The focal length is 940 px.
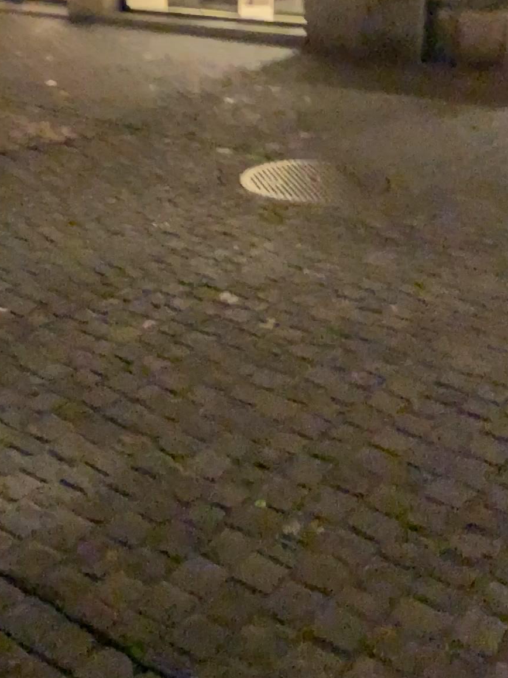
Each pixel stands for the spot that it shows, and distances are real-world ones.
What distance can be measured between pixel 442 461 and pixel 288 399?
0.45 m

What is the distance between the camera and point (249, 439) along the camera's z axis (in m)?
2.37

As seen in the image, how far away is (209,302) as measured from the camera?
3.11 metres

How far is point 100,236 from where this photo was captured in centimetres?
371

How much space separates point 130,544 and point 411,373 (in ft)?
3.34

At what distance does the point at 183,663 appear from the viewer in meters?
1.73

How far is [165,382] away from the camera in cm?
262

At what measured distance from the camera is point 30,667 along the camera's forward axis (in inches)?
67.6

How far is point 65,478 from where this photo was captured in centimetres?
222

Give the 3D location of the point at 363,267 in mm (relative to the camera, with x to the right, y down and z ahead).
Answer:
(401, -261, 3426)

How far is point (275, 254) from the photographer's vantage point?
3.54 meters

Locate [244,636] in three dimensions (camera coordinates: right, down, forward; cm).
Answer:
(-2, 55, 179)

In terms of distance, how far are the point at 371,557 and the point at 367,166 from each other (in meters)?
3.04

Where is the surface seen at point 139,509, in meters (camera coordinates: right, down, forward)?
(-0.26, 0.38, 2.12)

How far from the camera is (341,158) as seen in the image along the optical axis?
4.85 meters
